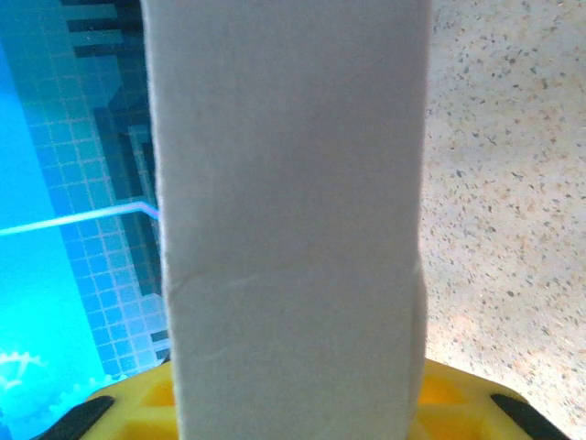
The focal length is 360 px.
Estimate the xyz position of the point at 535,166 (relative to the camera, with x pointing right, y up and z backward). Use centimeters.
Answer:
(11.4, 2.7, -16.8)

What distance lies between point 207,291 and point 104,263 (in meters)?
0.758

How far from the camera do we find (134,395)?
0.210 ft

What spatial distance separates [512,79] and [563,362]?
0.141 m

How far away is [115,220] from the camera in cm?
70.2

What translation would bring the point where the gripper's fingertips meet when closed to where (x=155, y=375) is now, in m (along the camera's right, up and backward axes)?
(-0.029, 0.004, 0.022)

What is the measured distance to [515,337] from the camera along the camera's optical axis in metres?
0.200

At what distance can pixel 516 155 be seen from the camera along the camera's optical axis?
17.6cm

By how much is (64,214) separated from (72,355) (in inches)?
11.15

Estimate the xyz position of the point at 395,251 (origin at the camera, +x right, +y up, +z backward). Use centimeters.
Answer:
(1.4, -0.4, -5.0)

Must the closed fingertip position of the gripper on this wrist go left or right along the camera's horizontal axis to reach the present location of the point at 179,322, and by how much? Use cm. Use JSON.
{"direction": "left", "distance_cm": 1.7}

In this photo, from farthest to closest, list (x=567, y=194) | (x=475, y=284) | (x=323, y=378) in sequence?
(x=475, y=284) > (x=567, y=194) > (x=323, y=378)

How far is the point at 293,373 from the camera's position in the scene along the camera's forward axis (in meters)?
0.050

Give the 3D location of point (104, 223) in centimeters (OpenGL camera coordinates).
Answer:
(-37.1, 0.1, -69.7)

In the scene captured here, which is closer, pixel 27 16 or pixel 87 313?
pixel 27 16

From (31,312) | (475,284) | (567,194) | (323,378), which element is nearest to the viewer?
(323,378)

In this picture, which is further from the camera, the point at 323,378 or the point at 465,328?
the point at 465,328

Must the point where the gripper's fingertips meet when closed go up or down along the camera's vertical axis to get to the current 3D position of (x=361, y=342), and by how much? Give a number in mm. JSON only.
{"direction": "up", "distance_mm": 18}

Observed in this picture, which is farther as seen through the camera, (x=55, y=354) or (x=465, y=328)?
(x=55, y=354)

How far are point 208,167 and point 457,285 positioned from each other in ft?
0.759

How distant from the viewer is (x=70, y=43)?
2.078 feet

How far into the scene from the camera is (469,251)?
0.222 metres

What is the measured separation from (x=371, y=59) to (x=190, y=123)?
0.081ft

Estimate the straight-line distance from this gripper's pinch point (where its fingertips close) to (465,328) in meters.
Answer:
0.189

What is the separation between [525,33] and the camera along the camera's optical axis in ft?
0.524

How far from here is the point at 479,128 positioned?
195mm

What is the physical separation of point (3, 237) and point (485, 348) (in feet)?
2.565
